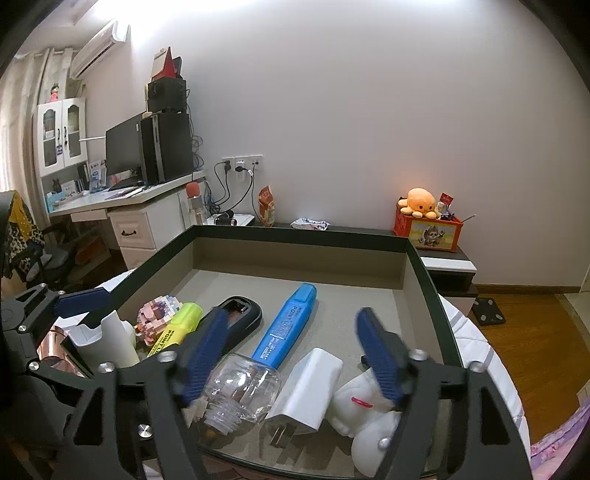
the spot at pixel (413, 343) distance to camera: 16.2 cm
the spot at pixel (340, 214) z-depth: 118.8 cm
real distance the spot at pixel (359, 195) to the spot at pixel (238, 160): 68.0 cm
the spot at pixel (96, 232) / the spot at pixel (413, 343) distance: 257.4 cm
